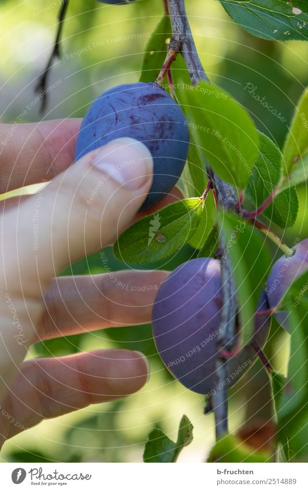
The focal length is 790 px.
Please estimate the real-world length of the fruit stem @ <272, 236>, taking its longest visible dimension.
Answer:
roughly 0.018 meters
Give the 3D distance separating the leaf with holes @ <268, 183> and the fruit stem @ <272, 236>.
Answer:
roughly 0.026 meters
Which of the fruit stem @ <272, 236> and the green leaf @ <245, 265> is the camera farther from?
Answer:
the fruit stem
